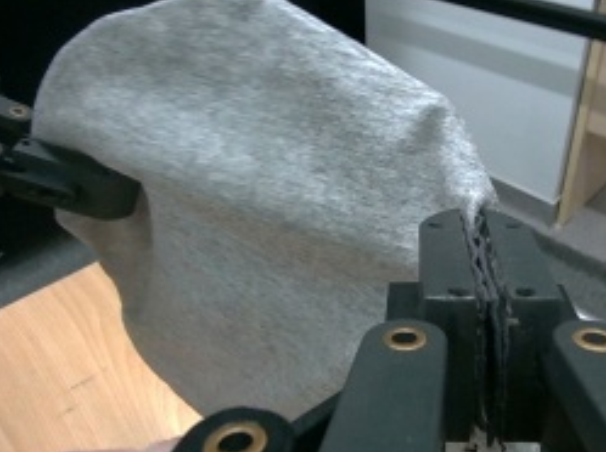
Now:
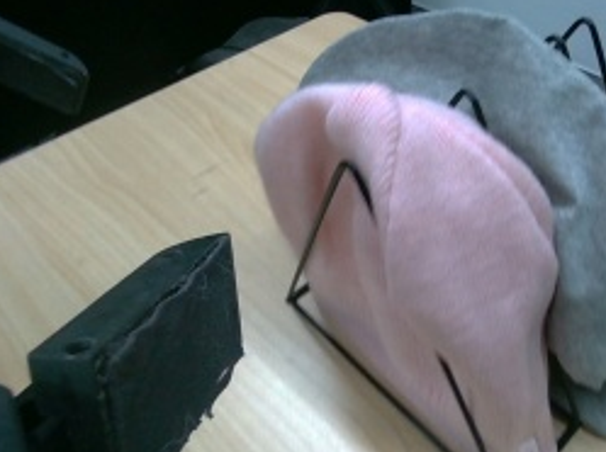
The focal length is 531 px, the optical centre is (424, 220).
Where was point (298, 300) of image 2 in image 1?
out of view
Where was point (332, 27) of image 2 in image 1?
hidden
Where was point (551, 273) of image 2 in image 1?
out of view
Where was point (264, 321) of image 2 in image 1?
out of view
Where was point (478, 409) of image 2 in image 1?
out of view
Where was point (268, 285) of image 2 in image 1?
out of view
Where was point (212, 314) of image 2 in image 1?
on the gripper
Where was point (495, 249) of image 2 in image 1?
out of view
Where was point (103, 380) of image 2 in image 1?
on the gripper
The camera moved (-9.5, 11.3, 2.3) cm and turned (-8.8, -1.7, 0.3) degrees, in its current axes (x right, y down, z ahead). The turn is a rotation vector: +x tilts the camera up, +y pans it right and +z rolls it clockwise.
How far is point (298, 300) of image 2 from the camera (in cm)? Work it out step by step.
Same point in image 1: out of view, so can't triangulate
Depth by eye: about 36.1 cm
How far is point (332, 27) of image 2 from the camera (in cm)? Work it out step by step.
Same point in image 1: hidden, so can't triangulate
Depth by eye: about 63.3 cm
